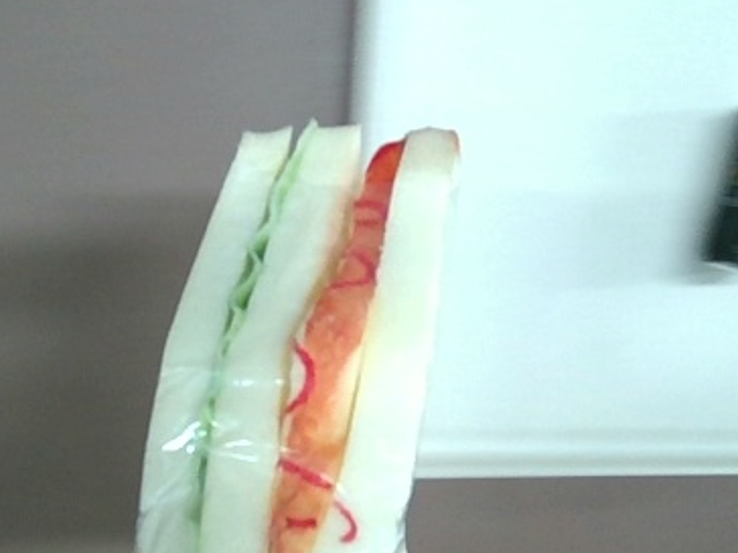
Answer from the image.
How long would a straight line from the spot at (17, 270) to the spot at (250, 306) be (m)? 0.214 metres.
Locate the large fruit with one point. I can't spot any large fruit.
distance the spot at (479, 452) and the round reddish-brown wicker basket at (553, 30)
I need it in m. I can't find the round reddish-brown wicker basket in this picture.
